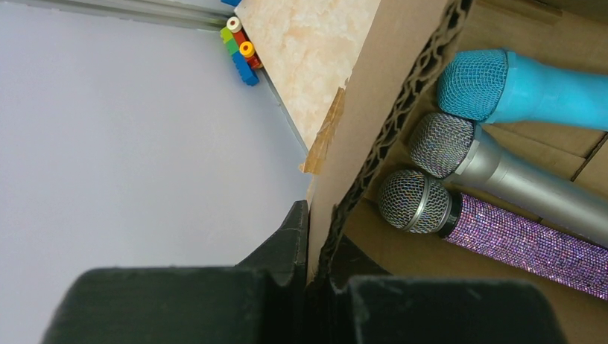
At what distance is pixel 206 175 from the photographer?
19.28 inches

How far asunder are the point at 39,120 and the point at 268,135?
1.090 feet

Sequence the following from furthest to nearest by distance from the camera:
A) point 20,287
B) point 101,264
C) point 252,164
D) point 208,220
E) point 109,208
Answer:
1. point 252,164
2. point 208,220
3. point 109,208
4. point 101,264
5. point 20,287

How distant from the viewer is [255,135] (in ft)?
1.922

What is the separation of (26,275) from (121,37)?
0.378m

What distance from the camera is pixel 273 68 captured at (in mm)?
575

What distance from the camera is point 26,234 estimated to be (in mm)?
334

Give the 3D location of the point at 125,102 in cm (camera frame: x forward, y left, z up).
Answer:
(47.1, 26.0, 10.1)

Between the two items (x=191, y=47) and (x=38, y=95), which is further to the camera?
(x=191, y=47)

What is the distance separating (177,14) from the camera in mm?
593

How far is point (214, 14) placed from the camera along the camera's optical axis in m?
0.641

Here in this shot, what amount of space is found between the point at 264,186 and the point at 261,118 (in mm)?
147

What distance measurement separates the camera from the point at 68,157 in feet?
1.286

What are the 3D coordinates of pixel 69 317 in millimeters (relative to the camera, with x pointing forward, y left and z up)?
(31, 23, -14)

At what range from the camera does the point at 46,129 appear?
39.3 cm

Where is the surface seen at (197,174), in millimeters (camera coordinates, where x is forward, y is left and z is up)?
(482, 159, -4)

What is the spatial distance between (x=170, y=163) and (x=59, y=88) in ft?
0.546

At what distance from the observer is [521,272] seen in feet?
0.732

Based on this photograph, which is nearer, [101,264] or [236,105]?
[101,264]

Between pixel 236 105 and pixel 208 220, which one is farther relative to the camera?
pixel 236 105

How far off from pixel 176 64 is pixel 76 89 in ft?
0.551

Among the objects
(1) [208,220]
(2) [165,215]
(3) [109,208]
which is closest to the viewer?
(3) [109,208]

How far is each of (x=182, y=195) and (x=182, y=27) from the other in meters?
0.352
